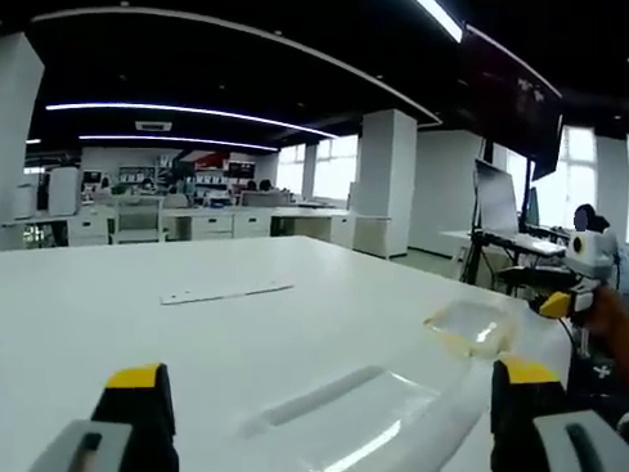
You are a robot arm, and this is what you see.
camera range to the point at (413, 359) (centimeters): 33
the point at (179, 272) camera range (centimeters): 63
the point at (207, 282) camera depth (centimeters): 59
the point at (430, 392) camera depth (centimeters): 26
lens-to-point at (161, 383) distance (centimeters): 8
